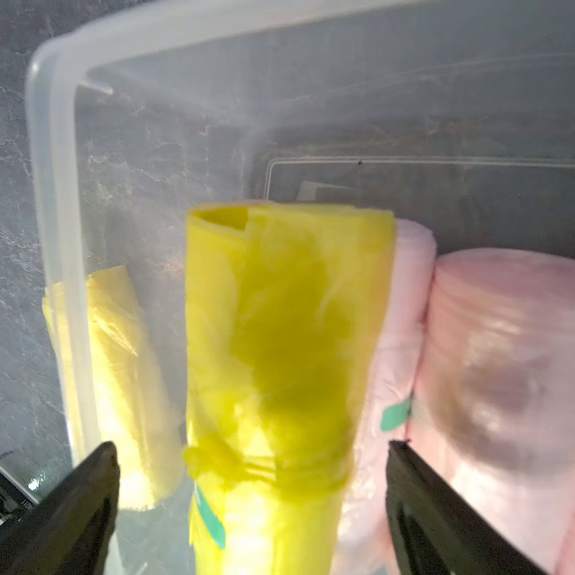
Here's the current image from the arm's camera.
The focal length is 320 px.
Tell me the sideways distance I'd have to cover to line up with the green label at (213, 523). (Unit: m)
0.010 to the left
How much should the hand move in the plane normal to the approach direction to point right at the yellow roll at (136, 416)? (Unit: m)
0.066 to the left / 0.060 down
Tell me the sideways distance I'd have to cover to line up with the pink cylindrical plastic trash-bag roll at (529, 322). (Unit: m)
0.068 to the right
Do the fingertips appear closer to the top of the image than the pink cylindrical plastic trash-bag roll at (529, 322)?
no
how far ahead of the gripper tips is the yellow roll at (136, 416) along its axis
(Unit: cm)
7.1
